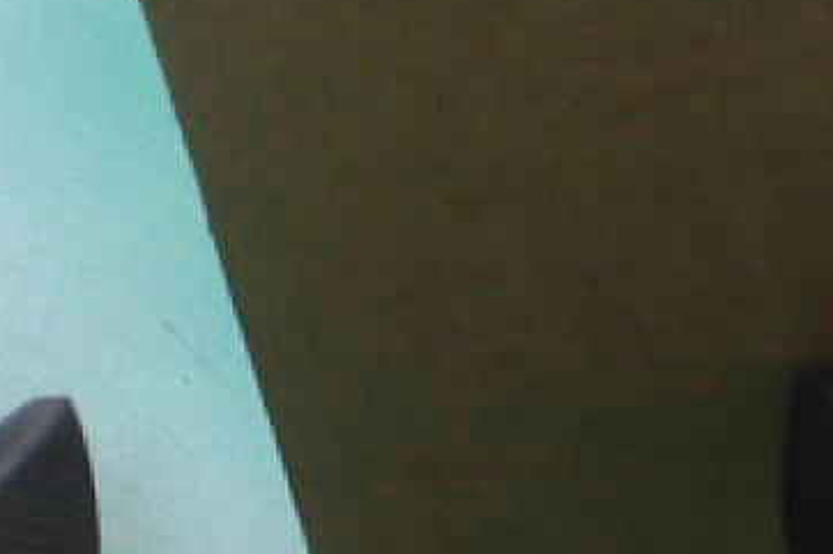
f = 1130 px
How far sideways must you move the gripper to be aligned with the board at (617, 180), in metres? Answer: right by 0.019
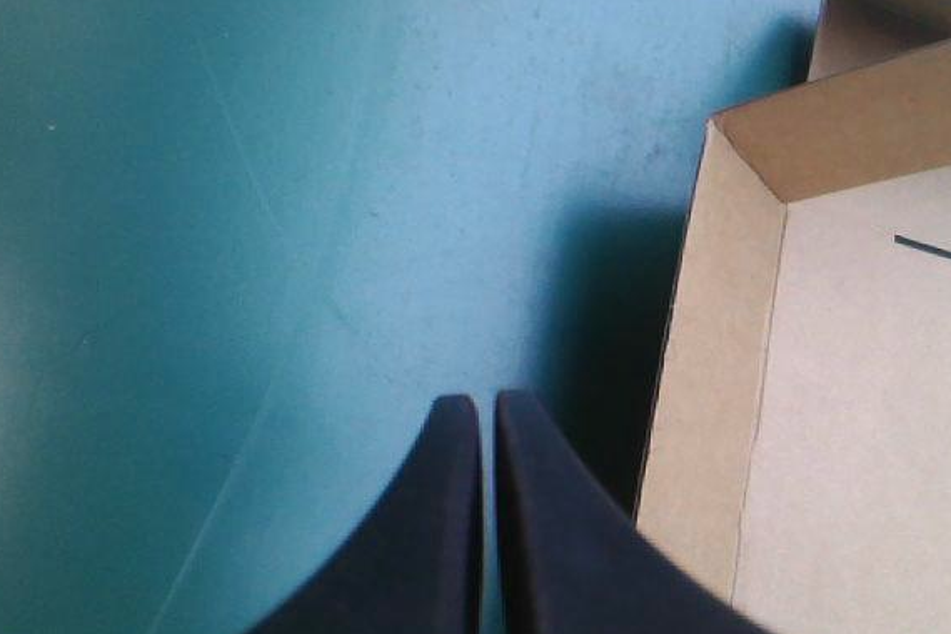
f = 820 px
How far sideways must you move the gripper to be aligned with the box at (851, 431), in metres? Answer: right by 0.165
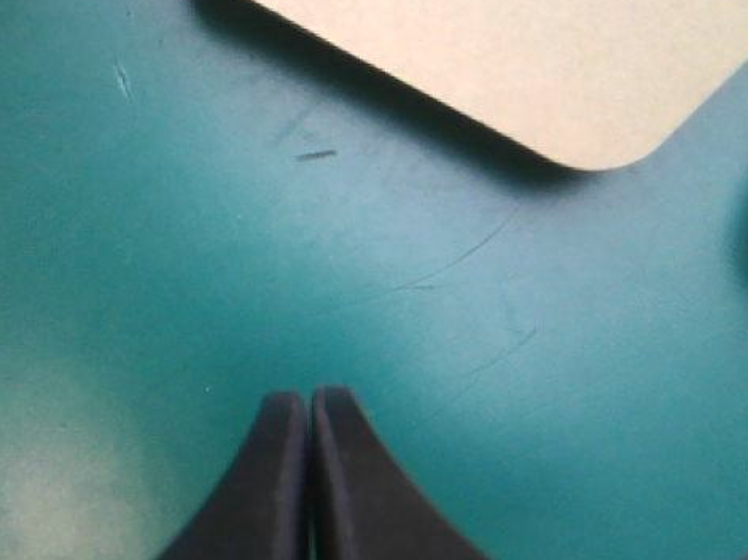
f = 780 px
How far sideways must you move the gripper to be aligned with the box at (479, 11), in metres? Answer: right by 0.042
